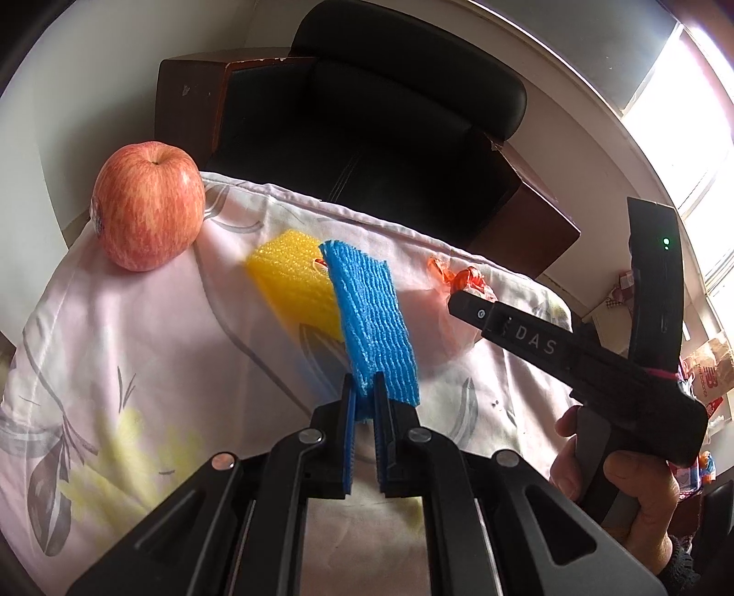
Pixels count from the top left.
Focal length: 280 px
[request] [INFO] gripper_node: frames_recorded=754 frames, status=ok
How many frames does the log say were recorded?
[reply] 754 frames
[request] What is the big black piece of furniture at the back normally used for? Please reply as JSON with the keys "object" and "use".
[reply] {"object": "armchair", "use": "sitting"}
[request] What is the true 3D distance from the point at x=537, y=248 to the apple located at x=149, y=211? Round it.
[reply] 0.58 m
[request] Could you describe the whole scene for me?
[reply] A black gripper reaches over a surface covered with a pale pink patterned cloth, with a blue textured piece of material at its jaws. A red fruit, a yellow textured item and something in clear and orange wrapping are also on the cloth. Behind them is a black seat with dark wooden arms, and on the right a hand holds a black device near a bright window.
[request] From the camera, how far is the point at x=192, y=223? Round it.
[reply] 0.14 m
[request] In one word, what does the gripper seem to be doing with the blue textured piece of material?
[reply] Grasping
